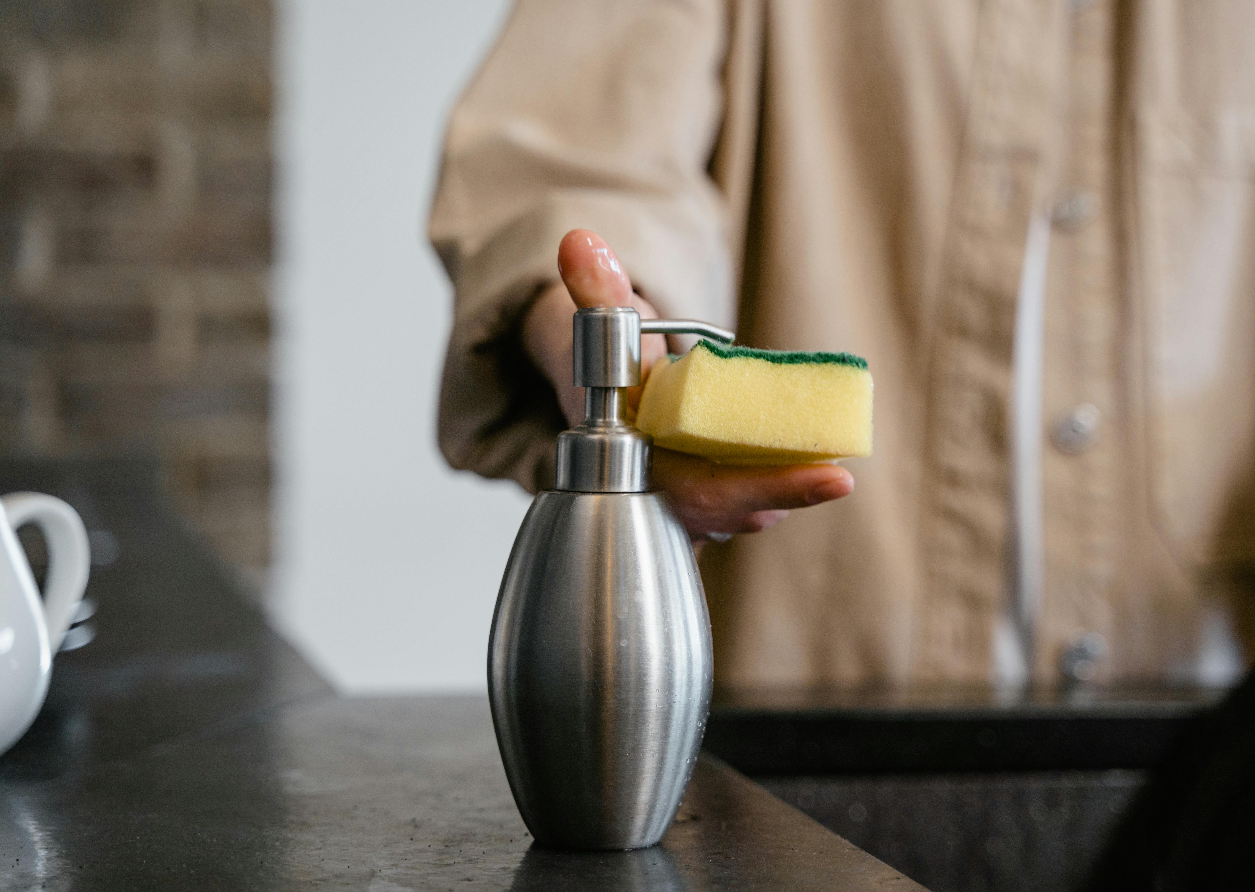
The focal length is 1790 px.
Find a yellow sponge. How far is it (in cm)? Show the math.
Position in the image: (759, 404)
Edge pixels: (641, 402), (870, 409)
Size in the image = √((870 - 641)² + (409 - 402)²) = 229 px
Physical size ≈ 9.2 cm
Distance = focal length · physical size / size in the image = 1790 · 9.2 / 229 = 71.9 cm
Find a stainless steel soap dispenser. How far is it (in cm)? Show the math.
Position in the image: (601, 624)
Edge pixels: (594, 846), (613, 308)
Size in the image = √((613 - 594)² + (846 - 308)²) = 538 px
Physical size ≈ 21.8 cm
Distance = focal length · physical size / size in the image = 1790 · 21.8 / 538 = 72.5 cm
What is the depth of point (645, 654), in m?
0.716
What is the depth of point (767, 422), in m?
0.725
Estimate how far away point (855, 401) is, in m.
0.727
